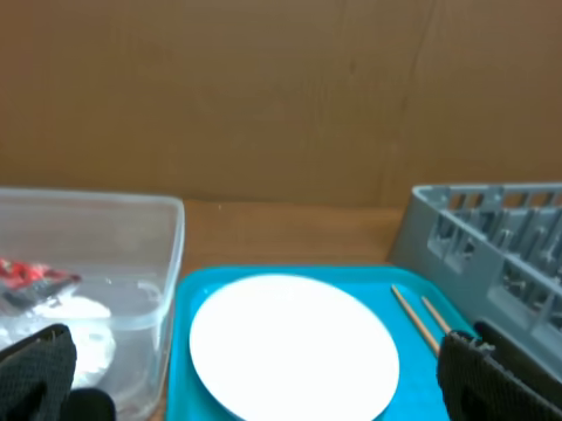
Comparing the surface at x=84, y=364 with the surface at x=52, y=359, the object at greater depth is the surface at x=84, y=364.
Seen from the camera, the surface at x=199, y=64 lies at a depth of 53.9 centimetres.
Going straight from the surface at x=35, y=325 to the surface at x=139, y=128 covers 40.3 centimetres.
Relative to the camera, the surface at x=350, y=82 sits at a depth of 58.3 centimetres.
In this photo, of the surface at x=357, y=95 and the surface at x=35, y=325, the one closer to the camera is the surface at x=35, y=325.
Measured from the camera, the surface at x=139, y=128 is 56.9 centimetres away.
